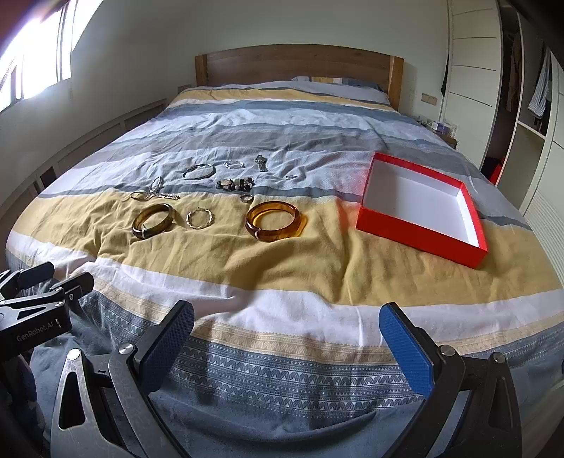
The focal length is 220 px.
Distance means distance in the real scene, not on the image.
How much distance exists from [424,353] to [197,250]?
0.241 m

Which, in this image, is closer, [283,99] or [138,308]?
[138,308]

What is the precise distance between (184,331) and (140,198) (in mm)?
359

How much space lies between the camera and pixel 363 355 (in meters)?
0.163

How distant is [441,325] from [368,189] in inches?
10.06

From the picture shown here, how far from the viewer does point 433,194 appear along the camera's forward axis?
35.4cm

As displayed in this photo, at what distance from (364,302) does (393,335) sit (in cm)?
12.7

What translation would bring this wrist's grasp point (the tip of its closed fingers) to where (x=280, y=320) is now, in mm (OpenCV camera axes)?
(-7, 38, 63)

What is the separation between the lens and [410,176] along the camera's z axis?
14.89 inches

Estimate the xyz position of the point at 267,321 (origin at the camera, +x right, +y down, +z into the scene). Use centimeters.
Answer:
(-1.8, 7.6, 19.1)

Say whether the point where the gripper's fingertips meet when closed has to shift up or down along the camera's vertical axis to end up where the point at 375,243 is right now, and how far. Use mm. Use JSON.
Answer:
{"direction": "up", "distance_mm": 33}

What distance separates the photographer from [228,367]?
0.158m

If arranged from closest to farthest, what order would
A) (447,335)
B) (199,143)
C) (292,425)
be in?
1. (292,425)
2. (447,335)
3. (199,143)

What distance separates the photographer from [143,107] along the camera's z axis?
56.42 inches

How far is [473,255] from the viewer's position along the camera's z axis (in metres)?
0.214

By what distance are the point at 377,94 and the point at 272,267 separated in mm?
1669

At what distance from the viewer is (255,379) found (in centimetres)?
15.1

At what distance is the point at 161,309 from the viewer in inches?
7.05

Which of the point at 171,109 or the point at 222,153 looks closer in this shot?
the point at 222,153

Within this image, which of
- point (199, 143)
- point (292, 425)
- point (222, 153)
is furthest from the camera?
point (199, 143)

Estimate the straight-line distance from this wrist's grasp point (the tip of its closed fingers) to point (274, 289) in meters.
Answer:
0.095

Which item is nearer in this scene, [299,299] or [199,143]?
[299,299]

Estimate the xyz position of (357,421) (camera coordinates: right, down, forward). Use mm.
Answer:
(56, 144, 121)

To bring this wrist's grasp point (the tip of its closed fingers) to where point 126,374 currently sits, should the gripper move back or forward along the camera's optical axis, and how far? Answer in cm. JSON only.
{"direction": "back", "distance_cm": 8.4}

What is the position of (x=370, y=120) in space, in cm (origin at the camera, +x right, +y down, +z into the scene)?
(37.1, -53.0, 80.8)

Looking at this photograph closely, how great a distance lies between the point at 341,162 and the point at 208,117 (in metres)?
0.750

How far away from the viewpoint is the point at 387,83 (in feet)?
4.422
